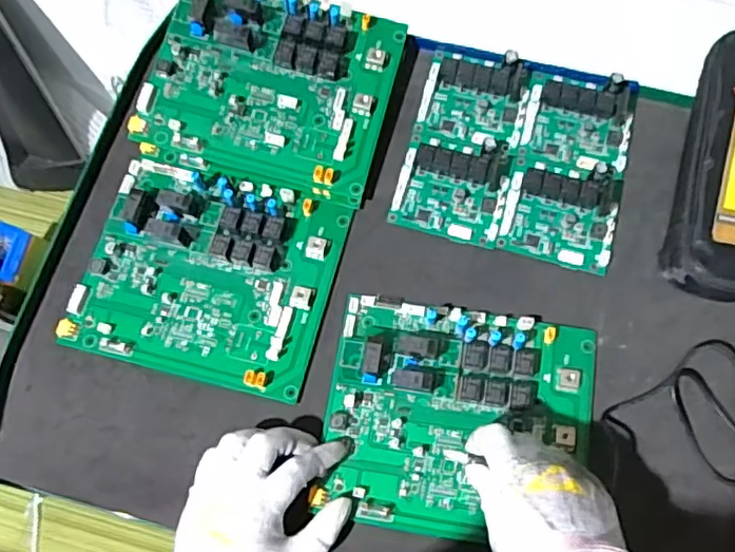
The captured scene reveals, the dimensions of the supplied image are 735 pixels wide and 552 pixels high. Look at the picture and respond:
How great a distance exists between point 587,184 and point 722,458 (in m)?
0.24

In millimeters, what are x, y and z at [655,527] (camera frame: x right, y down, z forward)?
(215, 187, 449)

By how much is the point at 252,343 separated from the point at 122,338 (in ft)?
0.34

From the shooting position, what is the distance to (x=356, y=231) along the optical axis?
1.732ft

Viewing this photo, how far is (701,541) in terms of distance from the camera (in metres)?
0.44

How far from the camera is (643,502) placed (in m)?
0.46

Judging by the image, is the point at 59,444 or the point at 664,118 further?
the point at 664,118

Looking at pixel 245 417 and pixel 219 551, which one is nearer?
pixel 219 551

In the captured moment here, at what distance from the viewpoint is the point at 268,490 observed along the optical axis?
419mm

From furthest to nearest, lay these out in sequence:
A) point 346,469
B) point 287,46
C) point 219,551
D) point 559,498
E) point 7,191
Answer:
point 7,191, point 287,46, point 346,469, point 219,551, point 559,498

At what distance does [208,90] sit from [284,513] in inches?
13.87

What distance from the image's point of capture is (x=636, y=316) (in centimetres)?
50.0

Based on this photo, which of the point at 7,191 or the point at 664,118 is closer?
the point at 664,118

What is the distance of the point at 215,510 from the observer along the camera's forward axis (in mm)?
424

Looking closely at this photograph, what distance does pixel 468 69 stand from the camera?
55.7cm

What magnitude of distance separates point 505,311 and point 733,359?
0.601 ft

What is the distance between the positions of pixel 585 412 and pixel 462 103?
288mm

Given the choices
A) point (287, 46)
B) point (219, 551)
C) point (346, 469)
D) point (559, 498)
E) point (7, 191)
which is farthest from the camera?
point (7, 191)

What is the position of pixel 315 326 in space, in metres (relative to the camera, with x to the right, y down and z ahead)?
(-0.042, 0.041, 0.503)

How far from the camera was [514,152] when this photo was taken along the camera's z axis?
0.55 meters

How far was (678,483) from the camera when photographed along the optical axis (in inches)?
17.90

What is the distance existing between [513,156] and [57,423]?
430 mm

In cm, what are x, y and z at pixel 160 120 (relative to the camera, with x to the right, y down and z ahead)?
(-17.3, -13.0, 53.0)
